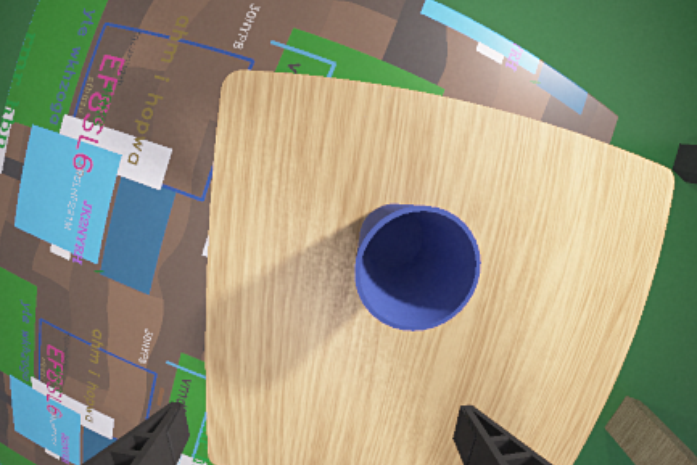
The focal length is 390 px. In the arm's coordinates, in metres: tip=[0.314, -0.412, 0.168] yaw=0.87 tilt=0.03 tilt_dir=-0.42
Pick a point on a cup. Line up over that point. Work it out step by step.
Cup: at (416, 266)
Going straight down, the gripper lands at: (321, 277)
Offset right in the image ≈ 0.072 m
Offset up in the image ≈ 0.015 m
Image right, in the arm's axes = (cos(yaw), sin(yaw)) = (cos(0.87), sin(0.87)) = (0.645, 0.764)
Image up, in the arm's axes = (-sin(yaw), cos(yaw)) = (-0.764, 0.645)
Move = offset right × image right + offset up × image up = 0.072 × (0.645, 0.764) + 0.015 × (-0.764, 0.645) = (0.035, 0.065) m
Goal = tip + move = (0.314, -0.412) + (0.035, 0.065) = (0.349, -0.347) m
Distance to move = √(0.035² + 0.065²) = 0.074 m
Already lined up (within 0.02 m)? 0.074 ≥ 0.02, so no
